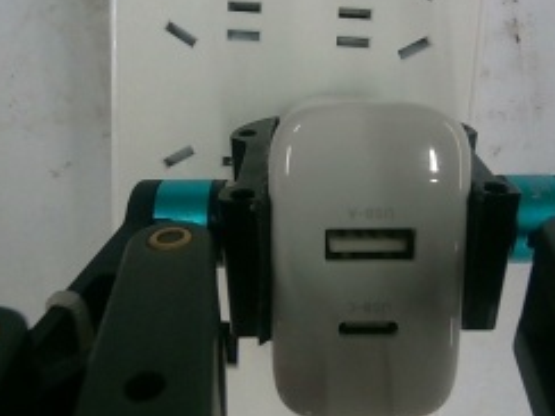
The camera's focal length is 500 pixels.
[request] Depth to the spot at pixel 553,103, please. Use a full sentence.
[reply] From the lens, the spot at pixel 553,103 is about 14.0 centimeters away.
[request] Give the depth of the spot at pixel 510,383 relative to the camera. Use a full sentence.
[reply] The depth of the spot at pixel 510,383 is 16.0 centimeters.
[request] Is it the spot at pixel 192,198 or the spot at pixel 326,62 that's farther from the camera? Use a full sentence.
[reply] In terms of distance to the camera, between the spot at pixel 192,198 and the spot at pixel 326,62 the larger belongs to the spot at pixel 326,62.
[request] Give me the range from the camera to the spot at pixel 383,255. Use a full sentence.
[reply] From where the picture was taken, the spot at pixel 383,255 is about 7.3 centimeters away.
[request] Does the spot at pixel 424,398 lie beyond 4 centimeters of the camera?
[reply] Yep
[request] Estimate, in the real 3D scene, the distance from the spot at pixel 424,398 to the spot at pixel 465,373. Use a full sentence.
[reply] Measured in 3D, the distance from the spot at pixel 424,398 to the spot at pixel 465,373 is 9.1 centimeters.
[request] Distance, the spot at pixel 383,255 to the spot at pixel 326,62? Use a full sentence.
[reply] The spot at pixel 326,62 lies at a distance from the spot at pixel 383,255 of about 5.7 centimeters.
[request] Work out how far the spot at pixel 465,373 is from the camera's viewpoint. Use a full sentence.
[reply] The camera sees the spot at pixel 465,373 at a depth of 16.0 centimeters.
